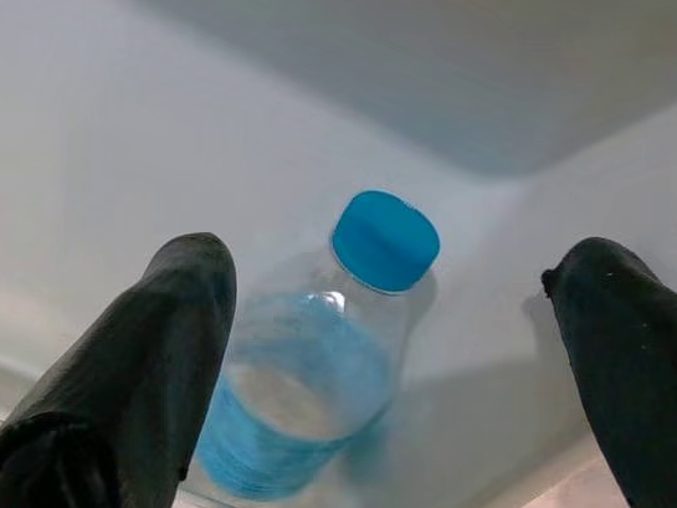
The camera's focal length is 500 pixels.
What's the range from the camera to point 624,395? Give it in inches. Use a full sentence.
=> In this image, the depth of point 624,395 is roughly 3.0 inches.
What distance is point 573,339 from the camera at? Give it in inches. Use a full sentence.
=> The distance from the camera to point 573,339 comes out to 3.5 inches.
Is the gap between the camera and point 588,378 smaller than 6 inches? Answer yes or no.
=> Yes
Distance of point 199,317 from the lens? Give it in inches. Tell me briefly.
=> Point 199,317 lies at roughly 3.1 inches from the camera.
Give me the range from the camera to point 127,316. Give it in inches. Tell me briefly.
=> Measured from the camera, point 127,316 is 2.7 inches away.
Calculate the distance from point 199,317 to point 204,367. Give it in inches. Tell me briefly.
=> The 3D distance between point 199,317 and point 204,367 comes to 0.3 inches.
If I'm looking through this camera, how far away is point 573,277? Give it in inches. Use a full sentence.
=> Seen from the camera, point 573,277 lies at a depth of 3.8 inches.
